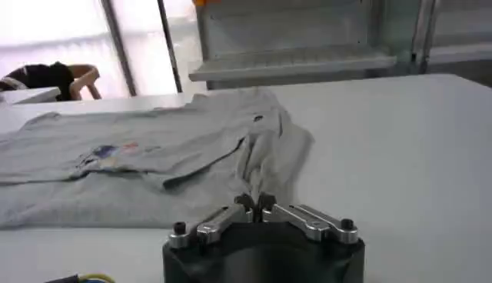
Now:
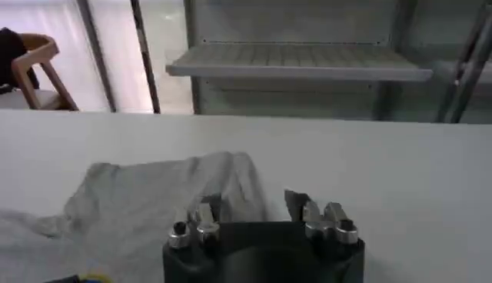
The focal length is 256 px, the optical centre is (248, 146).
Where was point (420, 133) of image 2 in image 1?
[354, 84]
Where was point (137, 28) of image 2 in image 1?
[169, 49]
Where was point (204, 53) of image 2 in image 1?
[216, 63]
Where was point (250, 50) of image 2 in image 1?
[253, 58]
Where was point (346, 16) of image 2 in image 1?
[329, 24]
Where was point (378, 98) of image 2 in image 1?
hidden
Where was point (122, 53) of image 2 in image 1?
[148, 73]
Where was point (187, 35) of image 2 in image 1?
[202, 52]
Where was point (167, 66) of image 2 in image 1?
[189, 75]
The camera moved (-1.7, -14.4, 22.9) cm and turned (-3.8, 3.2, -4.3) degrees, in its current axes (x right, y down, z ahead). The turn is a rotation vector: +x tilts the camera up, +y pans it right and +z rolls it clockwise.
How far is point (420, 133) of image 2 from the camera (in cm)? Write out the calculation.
Match in image 1: (354, 84)
Lens distortion: small
Corrected for the turn = (354, 84) rotated by (3.8, -3.2, 4.3) degrees = (344, 75)
Disparity in x = 344 - 420 = -76 px
Pixels from centre = 344 - 248 = 96 px
Depth = (focal length * move right - pixels from centre * move ahead) / disparity = (256 * (-1.7) - 96 * 22.9) / (-76) = (-435.2 - 2198.4) / (-76) = -2633.6 / (-76) = 34.7 cm
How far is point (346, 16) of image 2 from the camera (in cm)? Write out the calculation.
Match in image 1: (329, 24)
Lens distortion: small
Corrected for the turn = (329, 24) rotated by (3.8, -3.2, 4.3) degrees = (326, 11)
Disparity in x = 326 - 346 = -20 px
Pixels from centre = 326 - 248 = 78 px
Depth = (focal length * move right - pixels from centre * move ahead) / disparity = (256 * (-1.7) - 78 * 22.9) / (-20) = (-435.2 - 1786.2) / (-20) = -2221.4 / (-20) = 111.1 cm
